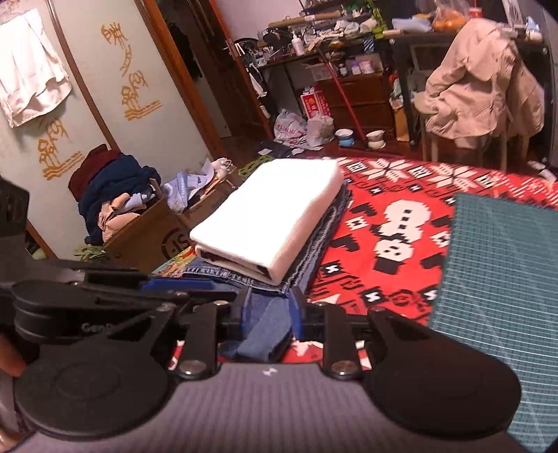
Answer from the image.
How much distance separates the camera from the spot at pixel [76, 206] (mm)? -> About 1178 mm
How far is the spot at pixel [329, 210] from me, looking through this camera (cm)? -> About 36.1 cm
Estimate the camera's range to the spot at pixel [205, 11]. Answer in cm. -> About 157.3 cm
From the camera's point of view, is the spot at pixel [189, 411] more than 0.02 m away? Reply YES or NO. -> YES
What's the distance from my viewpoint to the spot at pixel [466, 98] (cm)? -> About 64.0 cm
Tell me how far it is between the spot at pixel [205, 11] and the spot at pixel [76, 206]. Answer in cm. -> About 186.5 cm
